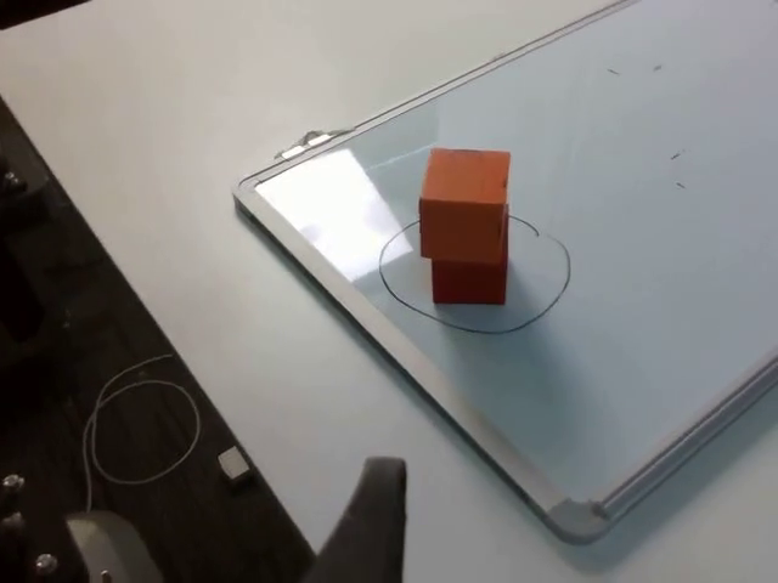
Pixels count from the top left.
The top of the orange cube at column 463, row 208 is 0.110m above the work surface.
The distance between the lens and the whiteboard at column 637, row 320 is 0.500m.
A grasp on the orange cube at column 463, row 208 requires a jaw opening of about 0.051m.
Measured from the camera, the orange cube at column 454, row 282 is 0.497m away.
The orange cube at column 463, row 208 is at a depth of 0.437m.
